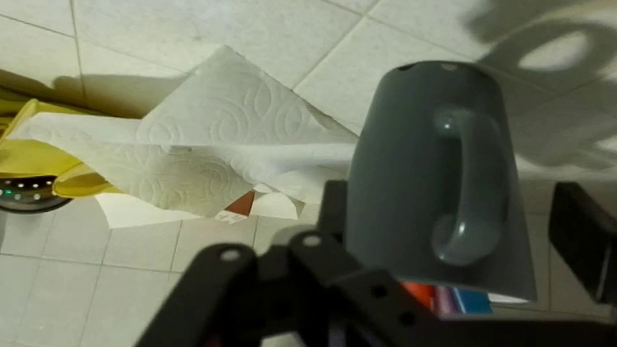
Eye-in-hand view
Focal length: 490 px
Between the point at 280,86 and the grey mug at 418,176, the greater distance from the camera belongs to the point at 280,86.
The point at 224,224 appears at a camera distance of 25 inches.
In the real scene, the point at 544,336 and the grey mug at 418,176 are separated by 4 inches, point to point.
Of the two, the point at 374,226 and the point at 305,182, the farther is the point at 305,182.
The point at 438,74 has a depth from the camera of 8 inches.
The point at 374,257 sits 7 inches from the camera.
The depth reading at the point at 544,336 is 3 inches.
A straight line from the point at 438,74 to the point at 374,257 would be 3 inches long.
